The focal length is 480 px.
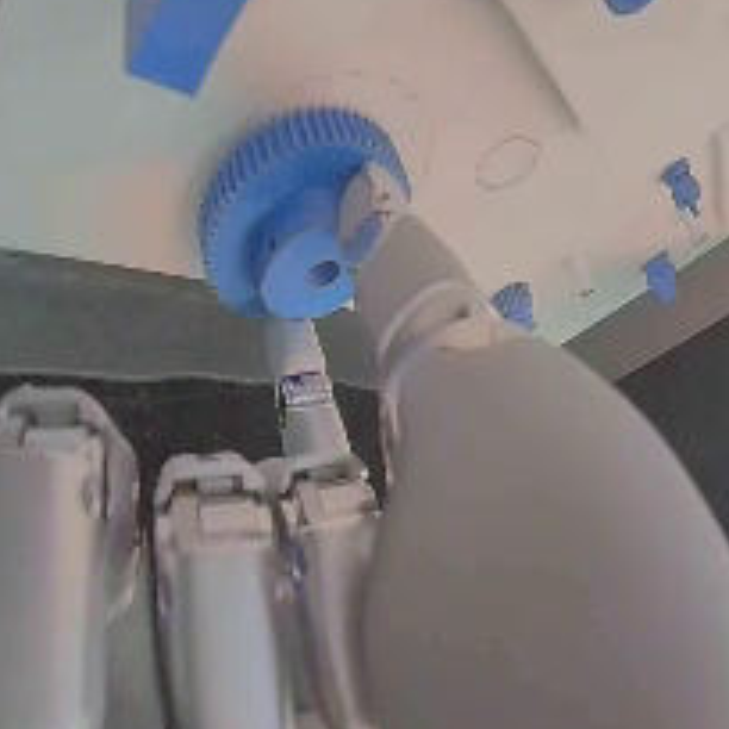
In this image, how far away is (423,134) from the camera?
0.14 metres

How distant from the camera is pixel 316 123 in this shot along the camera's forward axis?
0.378 ft

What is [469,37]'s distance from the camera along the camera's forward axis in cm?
10.9

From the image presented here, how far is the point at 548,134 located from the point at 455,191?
0.04 meters

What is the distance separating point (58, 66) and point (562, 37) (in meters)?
0.11

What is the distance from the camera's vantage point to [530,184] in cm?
17.3

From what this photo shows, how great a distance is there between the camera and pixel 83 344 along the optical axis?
17.6 centimetres

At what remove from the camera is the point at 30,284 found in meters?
0.14

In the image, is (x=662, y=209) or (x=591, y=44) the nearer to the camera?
(x=591, y=44)

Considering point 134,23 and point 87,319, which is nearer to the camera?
point 134,23

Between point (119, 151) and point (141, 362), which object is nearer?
point (119, 151)

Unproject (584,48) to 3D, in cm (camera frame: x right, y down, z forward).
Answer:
(5.2, -6.4, 10.1)

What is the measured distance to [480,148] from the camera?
14.8cm

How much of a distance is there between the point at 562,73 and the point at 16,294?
17.2cm

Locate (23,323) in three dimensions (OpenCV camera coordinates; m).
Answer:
(-0.123, -0.013, 0.151)

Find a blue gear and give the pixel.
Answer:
[294,212]

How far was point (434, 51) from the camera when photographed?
0.11 meters

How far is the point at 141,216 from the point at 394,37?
0.254ft
